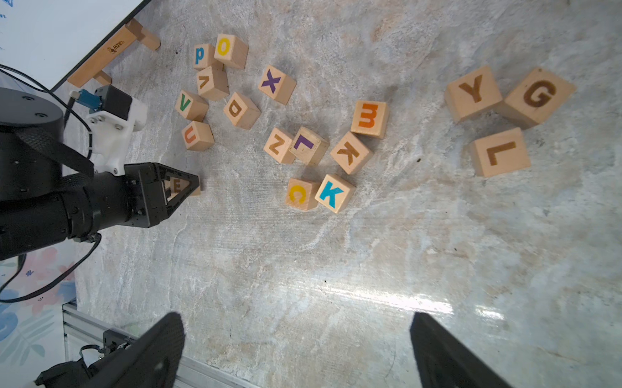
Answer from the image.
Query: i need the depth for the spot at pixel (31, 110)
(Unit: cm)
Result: 16.5 cm.
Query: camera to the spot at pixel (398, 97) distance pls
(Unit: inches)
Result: 9.9 in.
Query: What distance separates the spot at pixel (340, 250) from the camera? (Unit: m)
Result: 0.286 m.
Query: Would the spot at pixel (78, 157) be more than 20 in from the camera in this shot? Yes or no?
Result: No.
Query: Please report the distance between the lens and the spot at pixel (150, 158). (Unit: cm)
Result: 41.8 cm.
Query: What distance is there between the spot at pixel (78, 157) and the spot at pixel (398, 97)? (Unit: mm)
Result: 302 mm.
